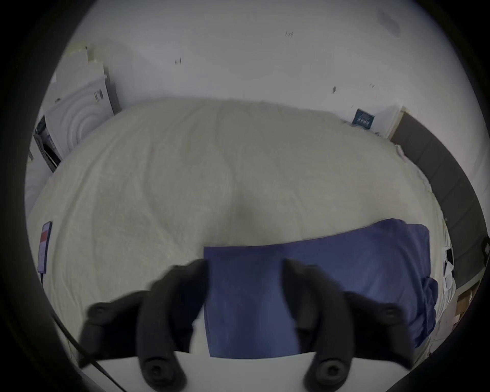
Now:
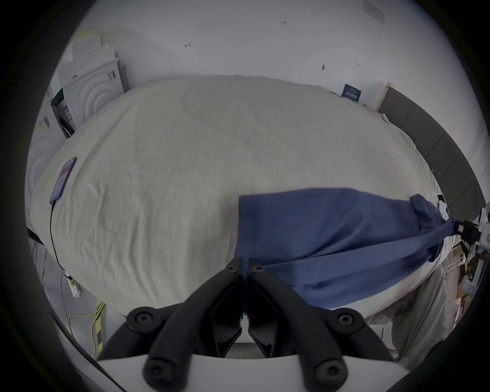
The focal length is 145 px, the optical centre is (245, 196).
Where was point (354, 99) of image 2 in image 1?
[366, 127]
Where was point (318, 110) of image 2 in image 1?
[332, 170]
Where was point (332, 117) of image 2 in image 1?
[350, 181]
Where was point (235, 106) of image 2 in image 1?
[211, 183]
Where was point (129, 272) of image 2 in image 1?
out of view
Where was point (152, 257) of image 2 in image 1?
out of view
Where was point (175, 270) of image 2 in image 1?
out of view
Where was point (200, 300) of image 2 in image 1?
on the gripper
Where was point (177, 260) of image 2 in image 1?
out of view
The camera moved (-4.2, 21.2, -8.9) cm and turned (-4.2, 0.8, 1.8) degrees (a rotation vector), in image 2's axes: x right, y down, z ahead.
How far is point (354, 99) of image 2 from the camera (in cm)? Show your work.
Match in image 1: (366, 127)
Lens distortion: too large to triangulate
Depth by eye ≈ 80.1 cm
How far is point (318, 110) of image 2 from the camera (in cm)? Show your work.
Match in image 1: (332, 170)
Lens distortion: too large to triangulate
Depth by eye ≈ 42.1 cm
